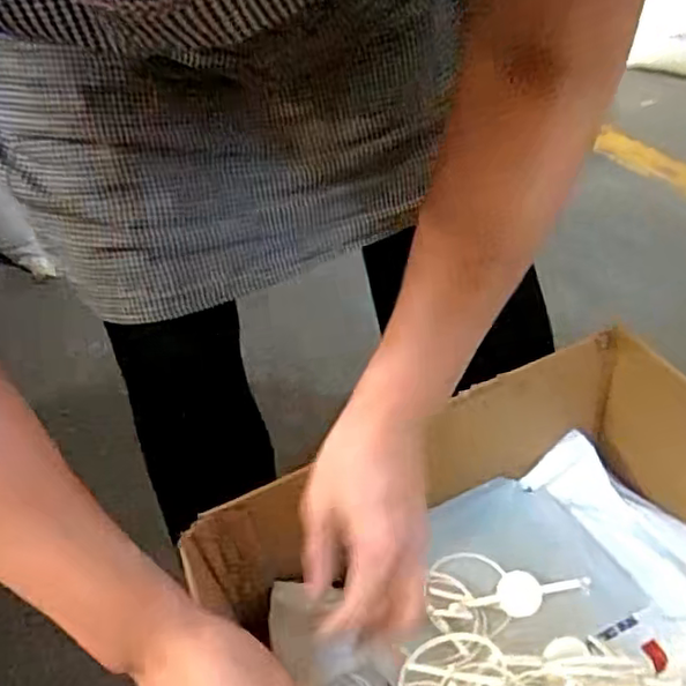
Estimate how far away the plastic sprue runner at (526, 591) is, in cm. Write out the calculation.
Edge pixels: (463, 604), (590, 582)
True size ≈ 12.5 cm
Apparent size = sqrt((590 - 463)^2 + (604 - 582)^2) = 129 px
Focal length ≈ 710 px
Distance from the camera = focal length * true size / apparent size = 710 * 12.5 / 129 = 68.8 cm
